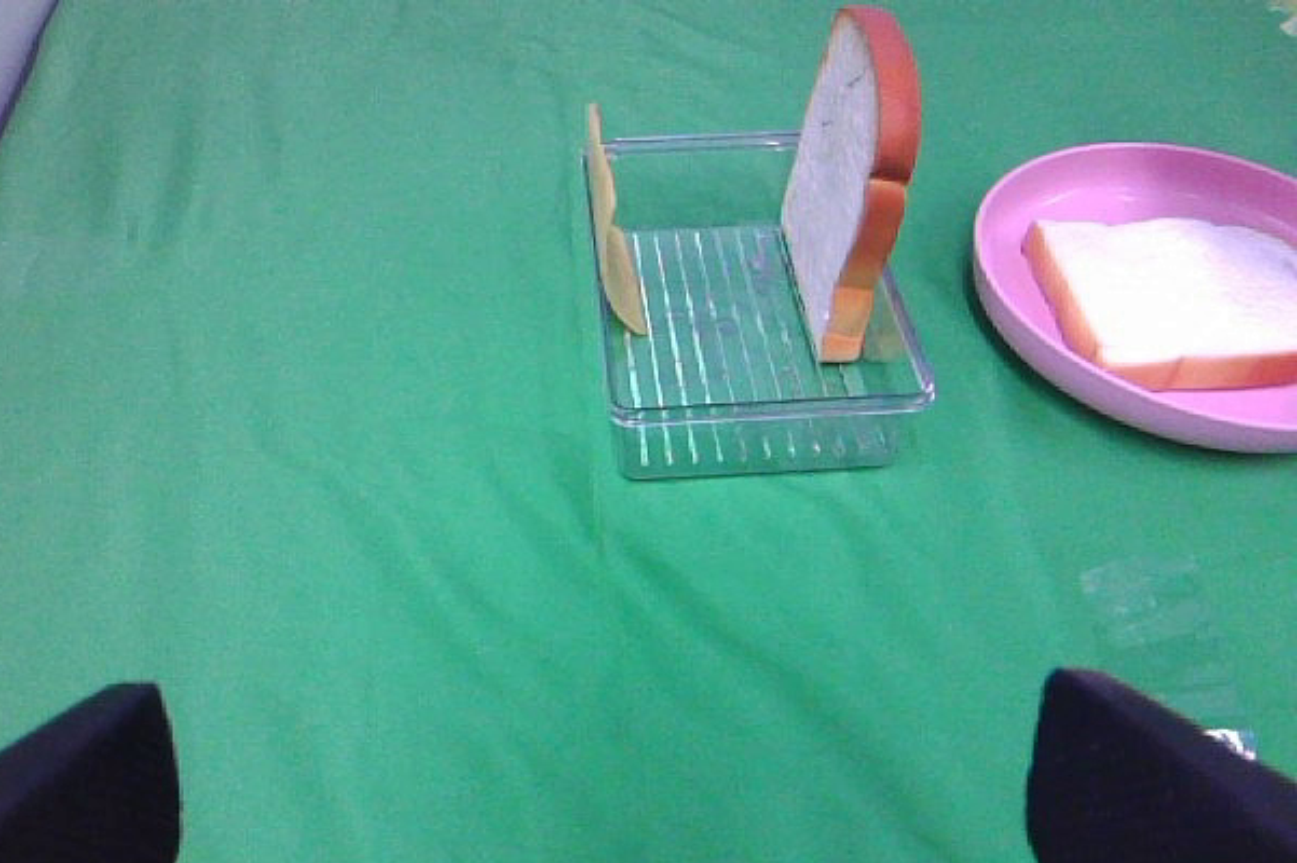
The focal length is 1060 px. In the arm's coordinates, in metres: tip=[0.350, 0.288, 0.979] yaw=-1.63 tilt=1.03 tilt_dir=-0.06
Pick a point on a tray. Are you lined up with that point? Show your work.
Tray: pixel (680, 426)
Spot straight below the gripper: below the picture
Error right in the picture ≈ 0.039 m
Error up in the picture ≈ 0.238 m
Picture right, in the arm's axes = (cos(yaw), sin(yaw)) = (cos(-1.63), sin(-1.63)) = (-0.059, -0.998)
Picture up, in the arm's axes = (-sin(yaw), cos(yaw)) = (0.998, -0.059)
Move = error right · picture right + error up · picture up = 0.039 · (-0.059, -0.998) + 0.238 · (0.998, -0.059) = (0.235, -0.053) m
New position = tip + move = (0.350, 0.288) + (0.235, -0.053) = (0.585, 0.235) m
Distance to move = √(0.235² + (-0.053)²) = 0.241 m
Lined up (within 0.02 m)? 0.241 ≥ 0.02, so no
